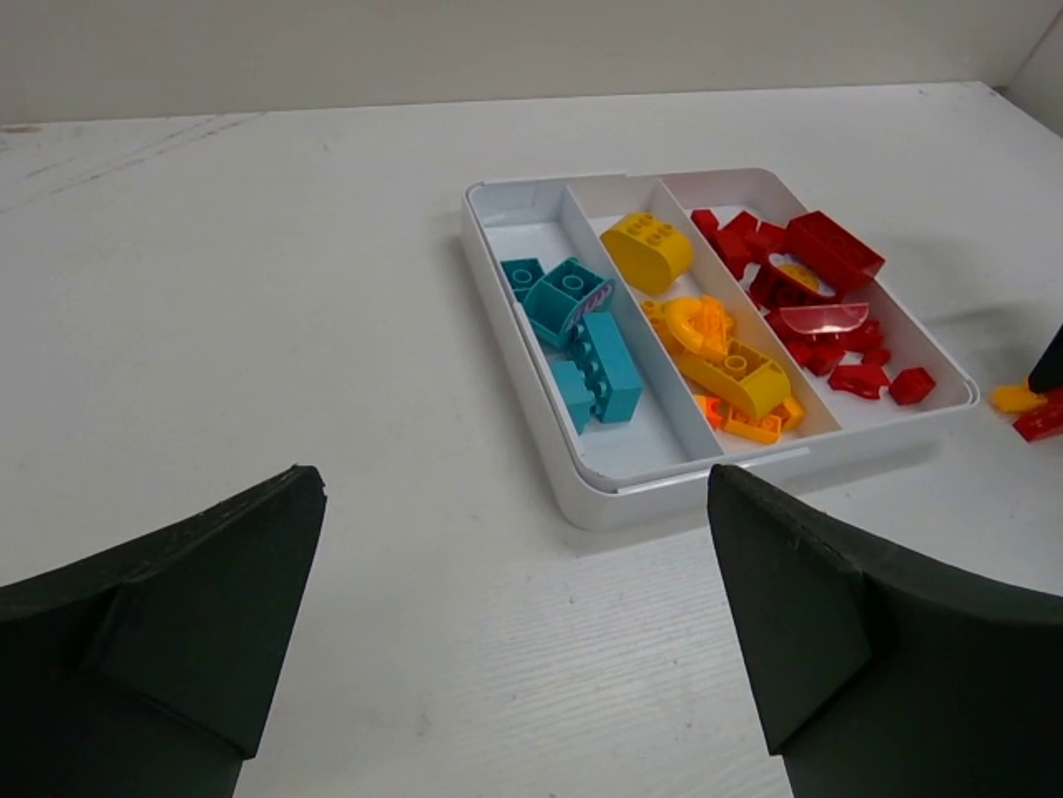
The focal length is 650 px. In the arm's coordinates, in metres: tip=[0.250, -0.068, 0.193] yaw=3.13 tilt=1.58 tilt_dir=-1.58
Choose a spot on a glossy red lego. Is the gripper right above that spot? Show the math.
Glossy red lego: pixel (914, 383)
Where the gripper would land: (478, 709)
Error right in the picture ~ 0.273 m
Error up in the picture ~ 0.201 m
Picture right, in the arm's axes = (cos(yaw), sin(yaw)) = (cos(3.13), sin(3.13)) = (-1.000, 0.012)
Picture up, in the arm's axes = (-sin(yaw), cos(yaw)) = (-0.012, -1.000)
Move = error right * picture right + error up * picture up = 0.273 * (-1.000, 0.012) + 0.201 * (-0.012, -1.000) = (-0.275, -0.198) m
New position = tip + move = (0.250, -0.068) + (-0.275, -0.198) = (-0.025, -0.266) m
Distance to move = sqrt((-0.275)**2 + (-0.198)**2) = 0.339 m
Lined up (within 0.02 m)? 0.339 >= 0.02, so no
